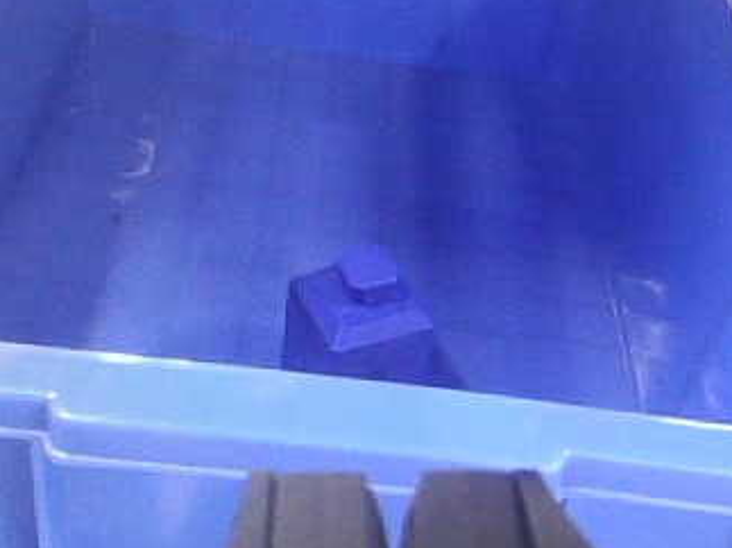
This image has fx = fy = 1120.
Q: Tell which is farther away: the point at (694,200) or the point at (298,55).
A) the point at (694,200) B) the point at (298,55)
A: B)
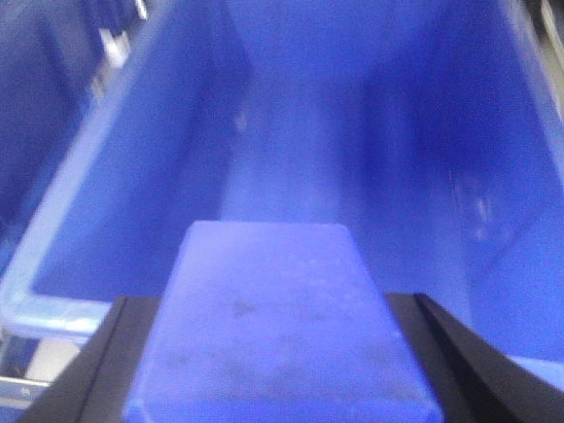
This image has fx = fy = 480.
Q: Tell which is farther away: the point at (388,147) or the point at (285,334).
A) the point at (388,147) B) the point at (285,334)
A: A)
